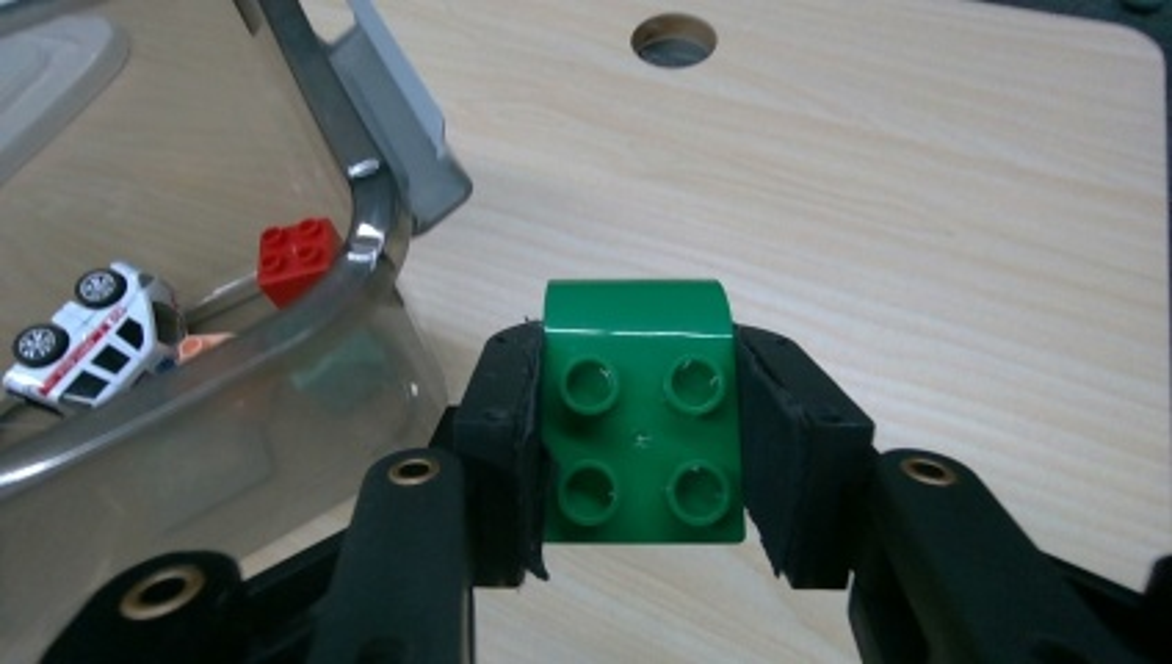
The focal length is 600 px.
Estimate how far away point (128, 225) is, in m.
0.25
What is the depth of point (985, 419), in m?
0.23
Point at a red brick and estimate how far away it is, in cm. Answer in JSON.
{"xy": [297, 258], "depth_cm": 26.0}
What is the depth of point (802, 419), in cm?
7.4
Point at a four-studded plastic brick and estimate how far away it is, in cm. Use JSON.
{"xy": [637, 408], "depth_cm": 9.5}
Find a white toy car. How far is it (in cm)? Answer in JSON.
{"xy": [87, 333], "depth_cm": 22.8}
